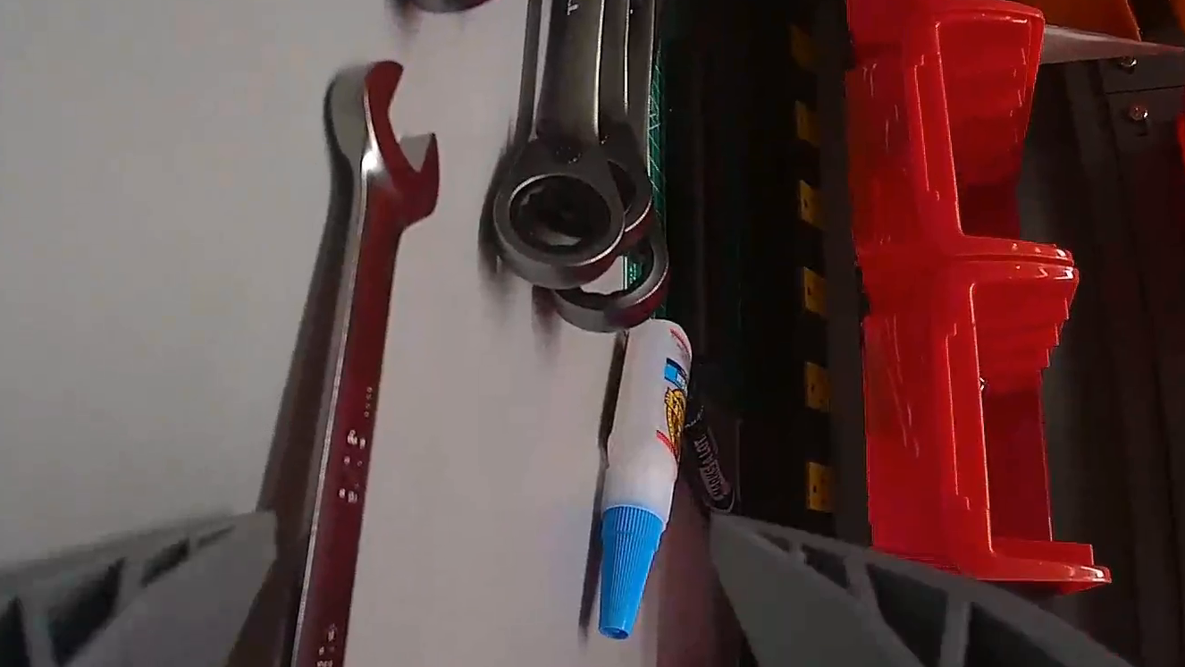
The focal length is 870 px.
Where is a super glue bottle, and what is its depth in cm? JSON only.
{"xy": [651, 396], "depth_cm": 28.2}
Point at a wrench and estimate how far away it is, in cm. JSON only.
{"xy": [556, 212], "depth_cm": 20.8}
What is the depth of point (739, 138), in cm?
57.1
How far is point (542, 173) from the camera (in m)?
0.21
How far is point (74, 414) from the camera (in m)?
0.10
